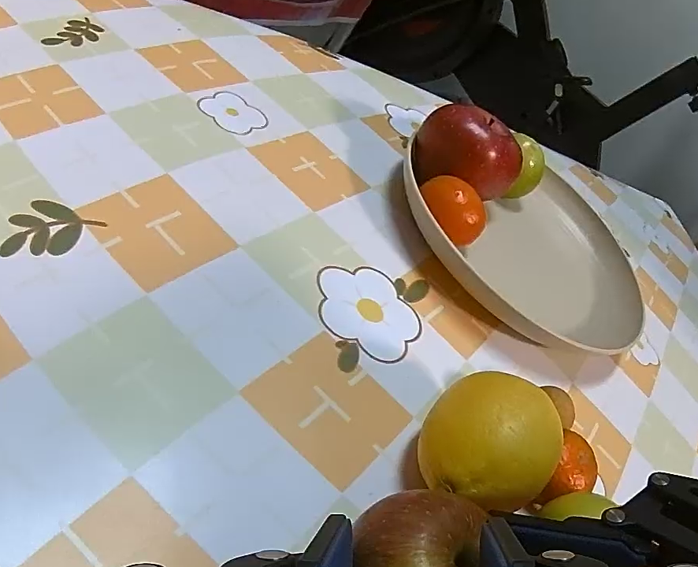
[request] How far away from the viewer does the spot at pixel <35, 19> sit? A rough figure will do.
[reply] Approx. 31 cm.
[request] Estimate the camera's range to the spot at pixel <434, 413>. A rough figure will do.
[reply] Approx. 22 cm.
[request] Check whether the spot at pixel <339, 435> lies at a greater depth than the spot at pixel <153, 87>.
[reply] No.
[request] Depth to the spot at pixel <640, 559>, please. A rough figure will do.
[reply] Approx. 16 cm.
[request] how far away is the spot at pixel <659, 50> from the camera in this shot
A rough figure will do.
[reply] Approx. 126 cm.
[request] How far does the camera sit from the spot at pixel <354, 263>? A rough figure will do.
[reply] Approx. 30 cm.
